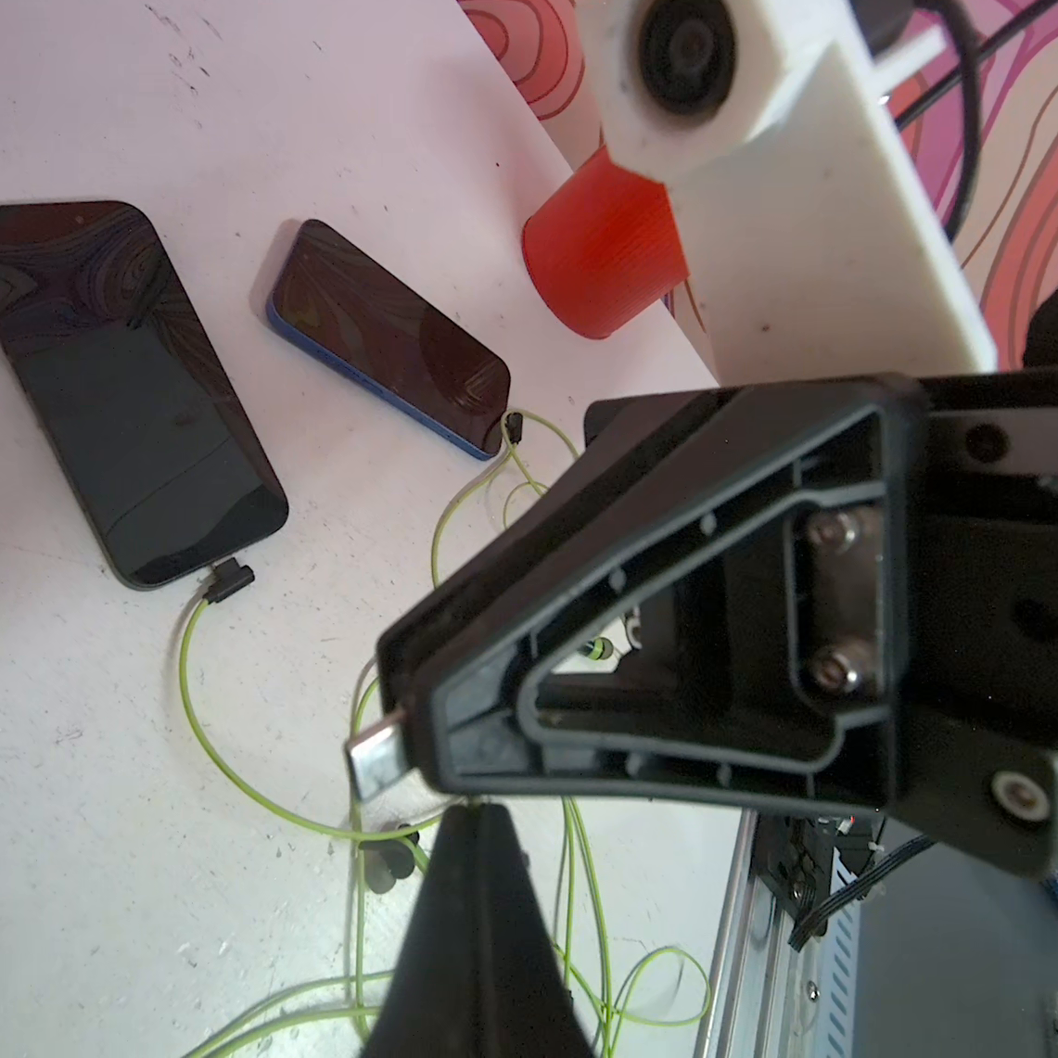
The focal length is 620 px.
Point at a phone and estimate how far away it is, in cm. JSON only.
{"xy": [79, 286], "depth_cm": 24.4}
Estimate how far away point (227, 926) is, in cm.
20.8
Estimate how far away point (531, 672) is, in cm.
8.2
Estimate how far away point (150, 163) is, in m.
0.29
